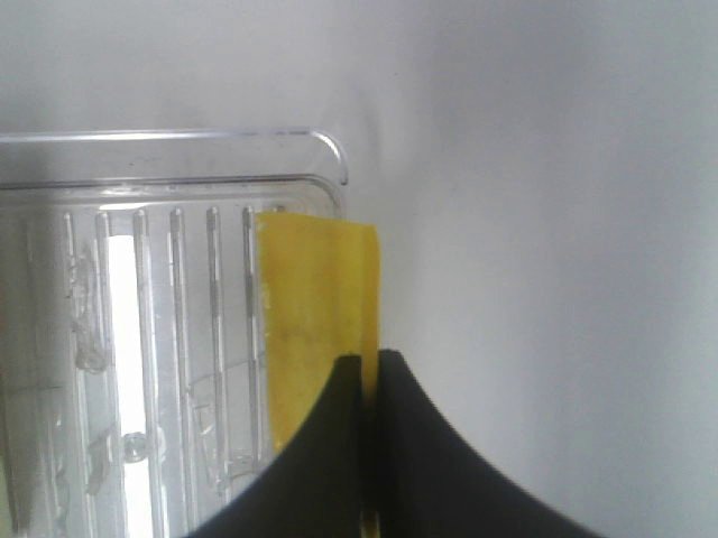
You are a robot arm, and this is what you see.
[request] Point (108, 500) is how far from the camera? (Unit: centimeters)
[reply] 19.1 centimeters or so.
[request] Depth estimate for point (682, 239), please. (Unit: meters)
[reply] Roughly 0.203 meters from the viewpoint.
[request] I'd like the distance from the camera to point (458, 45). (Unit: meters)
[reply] 0.186 meters or so.
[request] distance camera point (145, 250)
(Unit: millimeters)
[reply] Somewhere near 183 millimeters.
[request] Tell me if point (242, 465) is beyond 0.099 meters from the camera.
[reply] yes
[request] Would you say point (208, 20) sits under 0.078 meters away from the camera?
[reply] no
